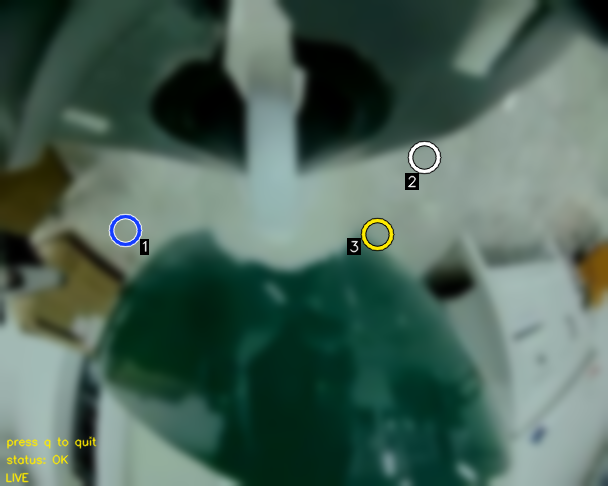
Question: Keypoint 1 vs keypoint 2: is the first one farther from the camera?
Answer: yes

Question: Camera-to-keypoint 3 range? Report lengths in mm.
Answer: From where the picture was taken, keypoint 3 is about 583 mm away.

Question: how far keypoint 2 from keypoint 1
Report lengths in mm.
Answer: The vector from keypoint 2 to keypoint 1 has a length of 1000 mm.

